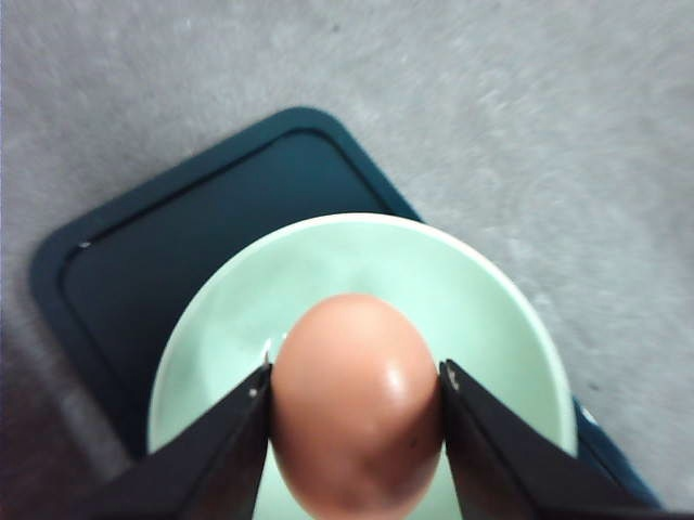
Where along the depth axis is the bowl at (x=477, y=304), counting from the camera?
Along the camera's viewing axis, the bowl at (x=477, y=304) is 0.194 m out.
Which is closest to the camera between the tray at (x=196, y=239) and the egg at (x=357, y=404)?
Looking at the tray at (x=196, y=239) and the egg at (x=357, y=404), what sits nearer the lens is the egg.
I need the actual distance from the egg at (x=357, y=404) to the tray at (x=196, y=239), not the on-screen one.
A straight line from the egg at (x=357, y=404) to the tray at (x=196, y=239) would be 0.156 m long.
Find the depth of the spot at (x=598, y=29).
The range from the camera to the spot at (x=598, y=29) is 0.329 m.
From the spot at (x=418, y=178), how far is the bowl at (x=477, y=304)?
The vector from the spot at (x=418, y=178) to the bowl at (x=477, y=304) has a length of 0.098 m.
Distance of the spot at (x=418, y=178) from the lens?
The spot at (x=418, y=178) appears at a camera distance of 0.269 m.
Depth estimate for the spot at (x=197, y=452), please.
Relative to the camera, the spot at (x=197, y=452) sits at a depth of 0.085 m.
